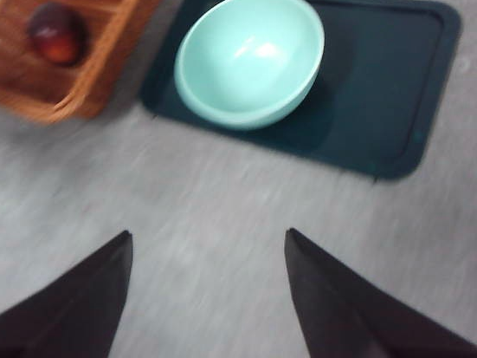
[request] Operator question: is the dark red fruit on the right of the gripper? (Y/N)
[reply] N.
[request] Of the teal bowl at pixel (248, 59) and the basket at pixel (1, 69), which do my fingertips lie closer to? Reply in plain English.
[reply] Weighing the teal bowl against the basket, the one closer to the hand is the teal bowl.
[request] How much should the hand move up or down, in its own frame, to line up with the dark red fruit in mm? No need to be exact. Reply in plain English.
[reply] In the wrist camera image, the vertical offset of the dark red fruit from the gripper's pointing line is 39mm up.
